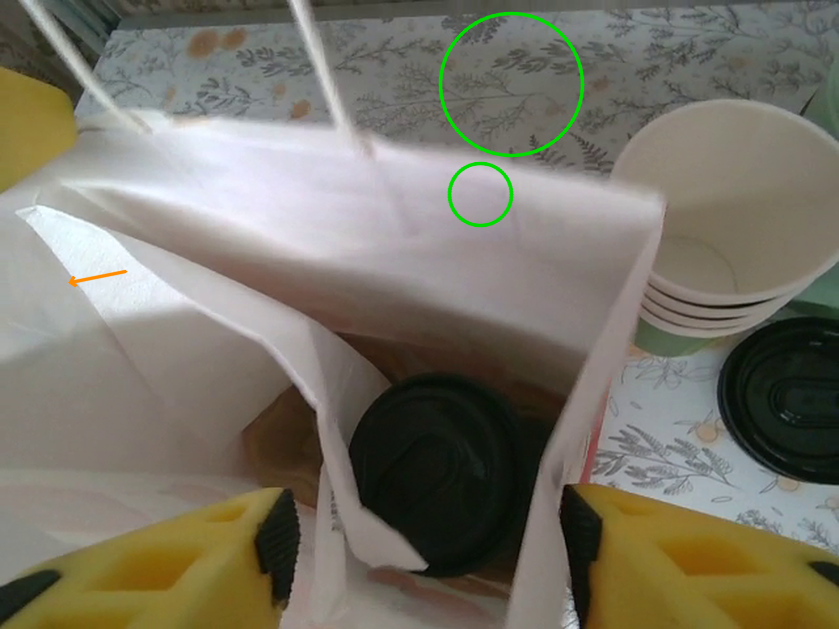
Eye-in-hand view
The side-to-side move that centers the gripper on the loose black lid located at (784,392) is twenty-one centimetres right.
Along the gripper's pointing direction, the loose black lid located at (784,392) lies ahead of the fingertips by seventeen centimetres.
